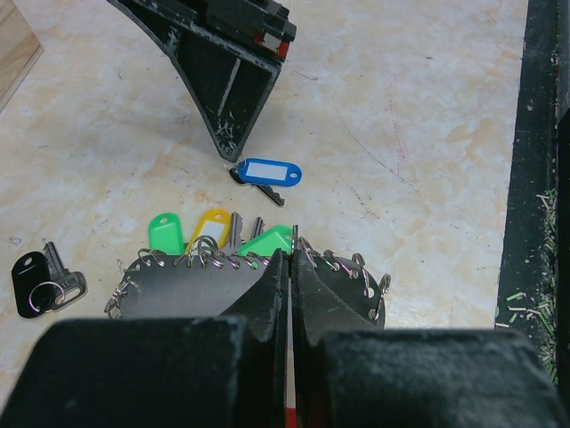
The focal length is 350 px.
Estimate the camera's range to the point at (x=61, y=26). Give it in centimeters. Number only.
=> 39
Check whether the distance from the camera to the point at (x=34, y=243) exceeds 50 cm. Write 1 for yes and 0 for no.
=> 0
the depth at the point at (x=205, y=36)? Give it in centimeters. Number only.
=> 19
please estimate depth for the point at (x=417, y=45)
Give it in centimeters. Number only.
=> 36
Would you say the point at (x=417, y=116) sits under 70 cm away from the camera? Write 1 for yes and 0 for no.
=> 1
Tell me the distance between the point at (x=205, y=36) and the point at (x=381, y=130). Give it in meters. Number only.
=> 0.16
